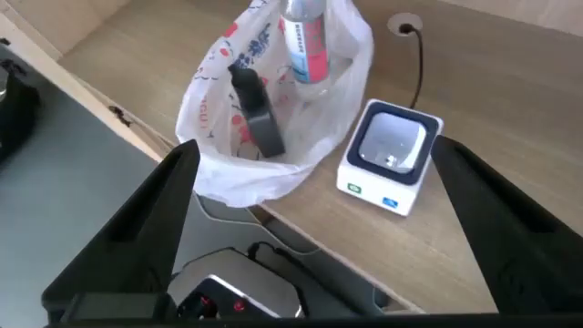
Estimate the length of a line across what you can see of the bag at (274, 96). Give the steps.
True span ≈ 20.0 cm
Edges: (215, 43), (332, 149)
Span in the image = √((332 - 215)² + (149 - 43)²) = 158 px
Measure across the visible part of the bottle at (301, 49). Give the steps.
True span ≈ 5.0 cm
Edges: (288, 50), (326, 48)
Span in the image = √((326 - 288)² + (50 - 48)²) = 38 px
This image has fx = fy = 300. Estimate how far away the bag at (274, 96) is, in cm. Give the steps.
Depth = focal length × true span / span in the image = 300 × 20.0 / 158 = 38.0 cm
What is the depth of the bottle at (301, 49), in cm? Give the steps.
Depth = focal length × true span / span in the image = 300 × 5.0 / 38 = 39.5 cm
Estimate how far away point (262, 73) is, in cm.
49.0
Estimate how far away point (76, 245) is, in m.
1.269
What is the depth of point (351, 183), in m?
0.372
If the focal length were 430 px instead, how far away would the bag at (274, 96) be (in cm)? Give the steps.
Depth = focal length × true span / span in the image = 430 × 20.0 / 158 = 54.4 cm
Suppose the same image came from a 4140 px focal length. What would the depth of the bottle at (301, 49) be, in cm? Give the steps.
Depth = focal length × true span / span in the image = 4140 × 5.0 / 38 = 544.7 cm
